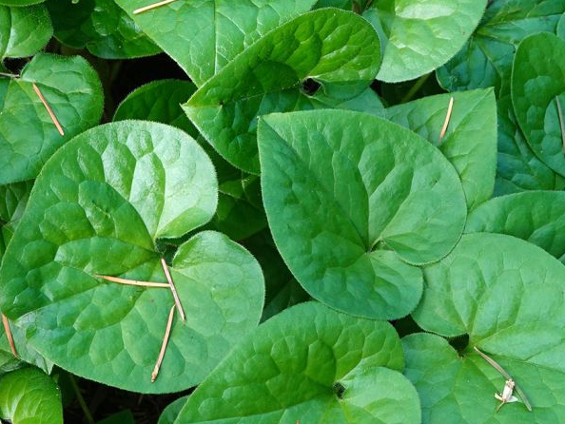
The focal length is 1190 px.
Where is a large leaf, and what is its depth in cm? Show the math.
Location: (126, 243)
Endpoints: (88, 131), (168, 390)
Span in pixels = √((168 − 88)² + (390 − 131)²) = 271 px
Actual span ≈ 9.2 cm
Depth = focal length × actual span / span in pixels = 1190 × 9.2 / 271 = 40.4 cm
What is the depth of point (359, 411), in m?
0.399
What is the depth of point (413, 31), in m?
0.444
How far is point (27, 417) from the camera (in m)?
0.427
